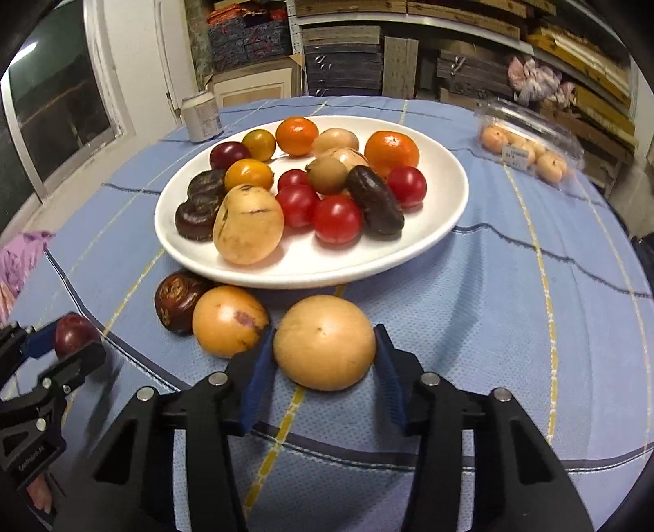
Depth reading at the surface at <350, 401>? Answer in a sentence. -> It's about 0.107m away.
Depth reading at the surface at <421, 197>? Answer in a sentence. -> It's about 0.165m away.
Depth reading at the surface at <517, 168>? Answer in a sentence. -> It's about 0.241m away.
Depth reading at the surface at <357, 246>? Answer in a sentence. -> It's about 0.157m away.
